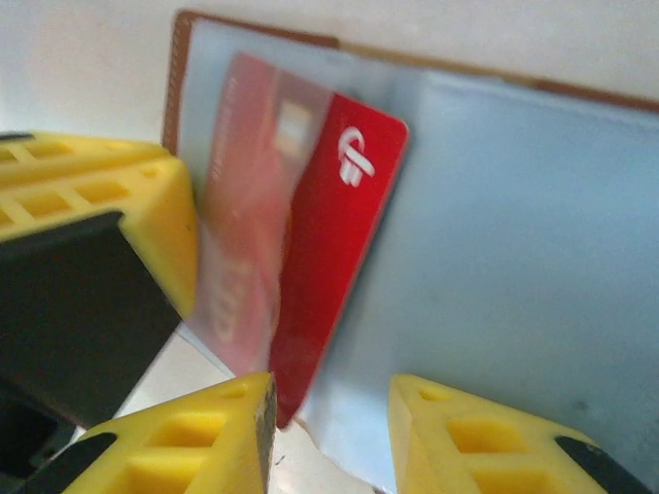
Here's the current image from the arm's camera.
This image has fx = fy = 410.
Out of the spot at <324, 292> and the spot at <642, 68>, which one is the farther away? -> the spot at <324, 292>
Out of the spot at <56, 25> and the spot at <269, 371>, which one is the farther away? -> the spot at <56, 25>
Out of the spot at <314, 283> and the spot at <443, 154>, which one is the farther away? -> the spot at <314, 283>
